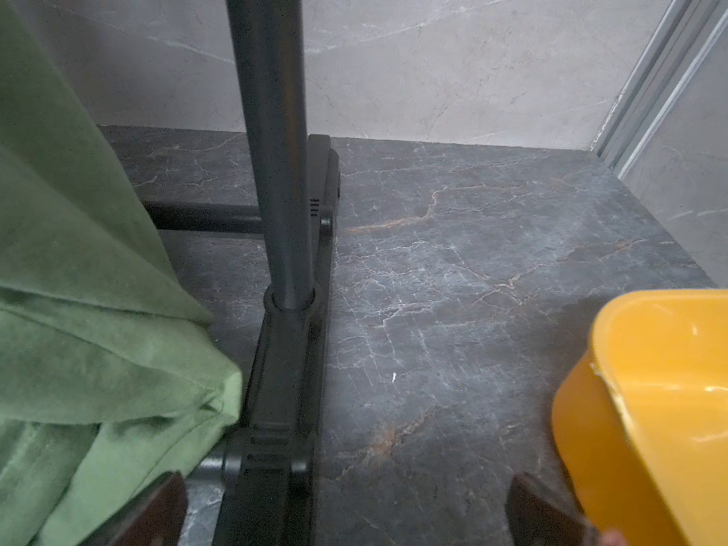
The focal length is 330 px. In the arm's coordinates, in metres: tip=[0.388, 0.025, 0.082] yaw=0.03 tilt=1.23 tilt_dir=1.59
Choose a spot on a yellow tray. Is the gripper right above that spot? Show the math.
Yellow tray: at (700, 400)
Spot straight below the gripper: (345, 540)
Gap right in the image: about 0.203 m
Gap up in the image: about 0.065 m
Image right, in the arm's axes = (cos(yaw), sin(yaw)) = (cos(0.03), sin(0.03)) = (1.000, 0.030)
Image up, in the arm's axes = (-sin(yaw), cos(yaw)) = (-0.030, 1.000)
Move = gap right * image right + gap up * image up = 0.203 * (1.000, 0.030) + 0.065 * (-0.030, 1.000) = (0.201, 0.071) m
New position = tip + move = (0.388, 0.025) + (0.201, 0.071) = (0.589, 0.096) m
Distance to move = sqrt(0.201^2 + 0.071^2) = 0.213 m
Lined up (within 0.02 m)? 0.213 >= 0.02, so no
